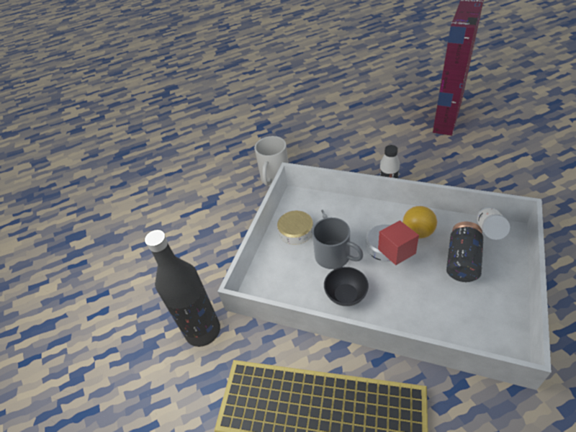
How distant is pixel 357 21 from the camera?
178.3cm

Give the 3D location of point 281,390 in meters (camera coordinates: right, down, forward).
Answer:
(-0.012, 0.316, 0.794)

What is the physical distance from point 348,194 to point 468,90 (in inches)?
23.44

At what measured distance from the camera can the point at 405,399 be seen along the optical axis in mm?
759

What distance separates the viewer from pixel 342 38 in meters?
1.698

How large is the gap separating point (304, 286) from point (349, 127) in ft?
1.885

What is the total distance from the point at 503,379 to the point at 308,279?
0.413m

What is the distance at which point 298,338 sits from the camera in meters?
0.874

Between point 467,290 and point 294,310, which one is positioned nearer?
point 294,310

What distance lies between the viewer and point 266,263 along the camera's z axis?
1003 mm

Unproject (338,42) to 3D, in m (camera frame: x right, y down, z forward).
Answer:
(0.194, -0.663, 1.678)

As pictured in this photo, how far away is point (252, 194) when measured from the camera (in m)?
1.165

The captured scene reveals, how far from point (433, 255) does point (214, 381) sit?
1.749ft

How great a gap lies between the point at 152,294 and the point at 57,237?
353 millimetres

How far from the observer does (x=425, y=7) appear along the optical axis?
180.2 centimetres

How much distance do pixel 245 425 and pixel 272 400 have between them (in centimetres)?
6.2

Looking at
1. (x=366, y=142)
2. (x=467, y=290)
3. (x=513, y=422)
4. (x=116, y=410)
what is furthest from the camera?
(x=366, y=142)

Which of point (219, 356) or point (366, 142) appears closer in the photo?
point (219, 356)

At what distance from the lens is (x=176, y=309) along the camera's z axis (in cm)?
77.6

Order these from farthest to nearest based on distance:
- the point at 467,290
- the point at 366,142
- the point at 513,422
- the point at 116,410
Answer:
the point at 366,142
the point at 467,290
the point at 116,410
the point at 513,422

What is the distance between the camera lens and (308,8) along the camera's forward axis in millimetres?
1917

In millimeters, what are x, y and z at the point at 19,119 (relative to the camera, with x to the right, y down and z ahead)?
(-950, -342, 1548)
